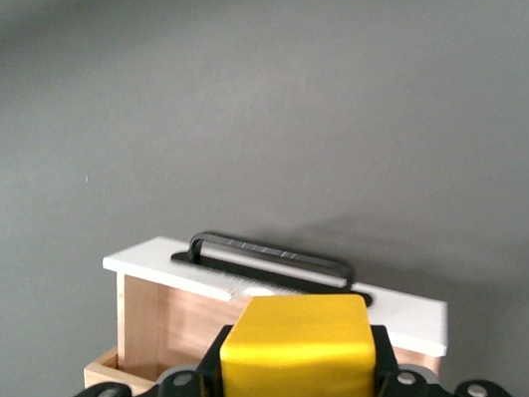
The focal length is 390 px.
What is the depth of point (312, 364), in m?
0.12
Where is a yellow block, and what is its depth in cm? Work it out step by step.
Pixel: (297, 352)
Edges: (223, 375), (373, 372)
Apparent size = sqrt((373 - 223)^2 + (375 - 372)^2) = 150 px
Real size: about 4.6 cm
Depth = focal length * real size / apparent size = 390 * 4.6 / 150 = 12.0 cm
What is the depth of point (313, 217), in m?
0.49
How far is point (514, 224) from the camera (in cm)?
42.6
